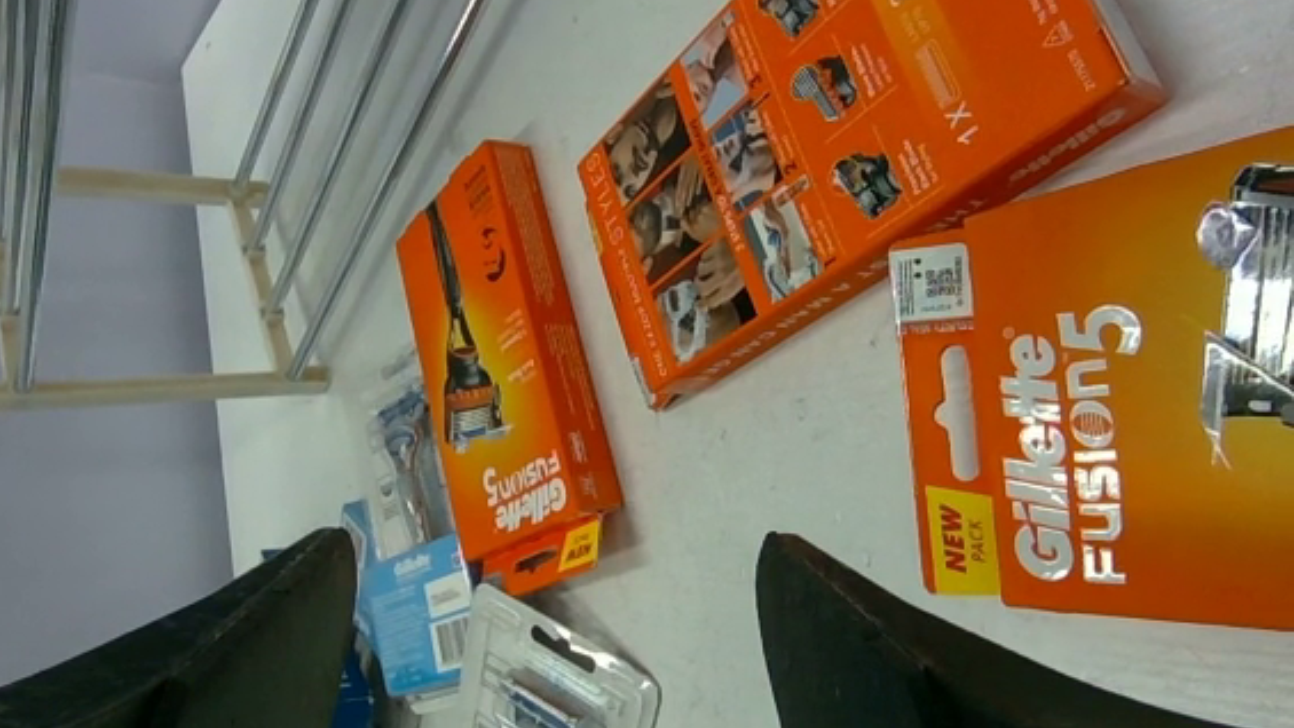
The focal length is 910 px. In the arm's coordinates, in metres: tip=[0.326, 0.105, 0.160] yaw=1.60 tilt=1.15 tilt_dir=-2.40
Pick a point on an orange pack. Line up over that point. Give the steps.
Orange pack: at (930, 49)
Going straight down, the gripper lands at: (989, 461)
Error right in the picture ~ -0.020 m
Error up in the picture ~ 0.106 m
Picture right, in the arm's axes = (cos(yaw), sin(yaw)) = (cos(1.60), sin(1.60)) = (-0.029, 1.000)
Picture up, in the arm's axes = (-sin(yaw), cos(yaw)) = (-1.000, -0.029)
Move = error right * picture right + error up * picture up = -0.020 * (-0.029, 1.000) + 0.106 * (-1.000, -0.029) = (-0.105, -0.023) m
New position = tip + move = (0.326, 0.105) + (-0.105, -0.023) = (0.221, 0.082) m
Distance to move = sqrt((-0.105)**2 + (-0.023)**2) = 0.107 m
Already lined up (within 0.02 m)? 0.107 >= 0.02, so no
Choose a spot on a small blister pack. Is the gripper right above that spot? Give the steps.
Small blister pack: at (557, 713)
Going straight down, the gripper lands at: (989, 461)
Error right in the picture ~ -0.184 m
Error up in the picture ~ -0.133 m
Picture right, in the arm's axes = (cos(yaw), sin(yaw)) = (cos(1.60), sin(1.60)) = (-0.029, 1.000)
Picture up, in the arm's axes = (-sin(yaw), cos(yaw)) = (-1.000, -0.029)
Move = error right * picture right + error up * picture up = -0.184 * (-0.029, 1.000) + (-0.133) * (-1.000, -0.029) = (0.138, -0.180) m
New position = tip + move = (0.326, 0.105) + (0.138, -0.180) = (0.464, -0.075) m
Distance to move = sqrt(0.138**2 + (-0.180)**2) = 0.227 m
Lined up (within 0.02 m)? 0.227 >= 0.02, so no
